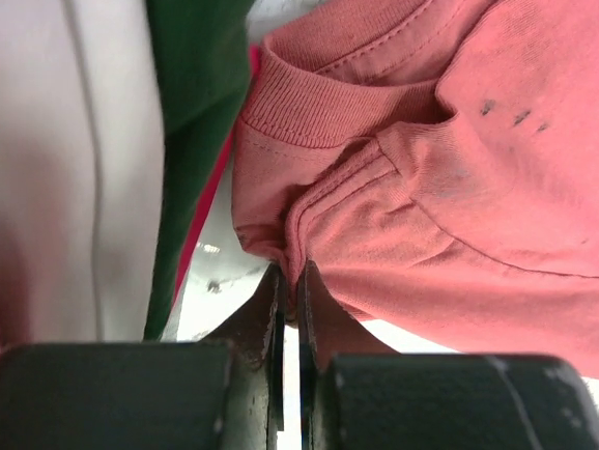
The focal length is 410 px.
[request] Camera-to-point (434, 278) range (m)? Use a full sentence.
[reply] In this image, the depth of point (434, 278) is roughly 0.170 m.
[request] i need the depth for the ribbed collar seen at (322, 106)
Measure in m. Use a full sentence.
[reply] Measured from the camera, the ribbed collar seen at (322, 106) is 0.117 m away.
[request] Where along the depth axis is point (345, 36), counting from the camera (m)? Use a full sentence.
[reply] Point (345, 36) sits 0.113 m from the camera.
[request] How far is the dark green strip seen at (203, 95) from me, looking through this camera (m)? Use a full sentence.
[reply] The dark green strip seen at (203, 95) sits 0.073 m from the camera.
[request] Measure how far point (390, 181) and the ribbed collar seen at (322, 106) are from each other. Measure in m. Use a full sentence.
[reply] The direct distance between point (390, 181) and the ribbed collar seen at (322, 106) works out to 0.037 m.
